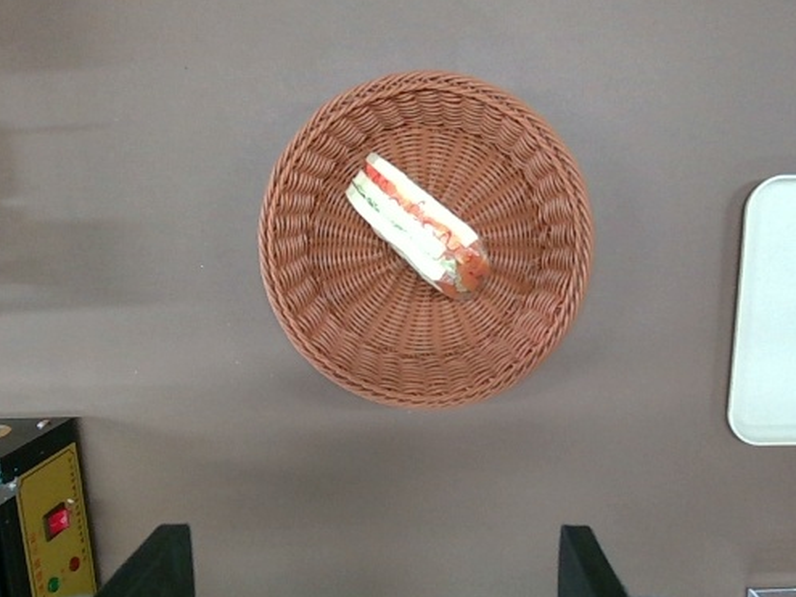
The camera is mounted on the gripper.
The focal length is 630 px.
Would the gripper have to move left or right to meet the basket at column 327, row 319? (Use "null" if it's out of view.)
Left, as far as I can tell.
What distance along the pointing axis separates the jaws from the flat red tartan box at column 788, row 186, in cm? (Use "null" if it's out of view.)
null
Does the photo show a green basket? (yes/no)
no
